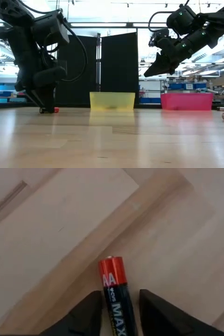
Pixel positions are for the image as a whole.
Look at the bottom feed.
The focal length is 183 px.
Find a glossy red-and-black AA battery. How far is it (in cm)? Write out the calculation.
Pixel: (116, 303)
Edges: (107, 304), (129, 299)
Size in pixels = sqrt((129 - 107)^2 + (304 - 299)^2) = 23 px
Actual size ≈ 1.3 cm
Distance from the camera = focal length * actual size / size in pixels = 183 * 1.3 / 23 = 10.3 cm
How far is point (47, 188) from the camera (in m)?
0.115
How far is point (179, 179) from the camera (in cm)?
11.9
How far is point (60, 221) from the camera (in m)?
0.113
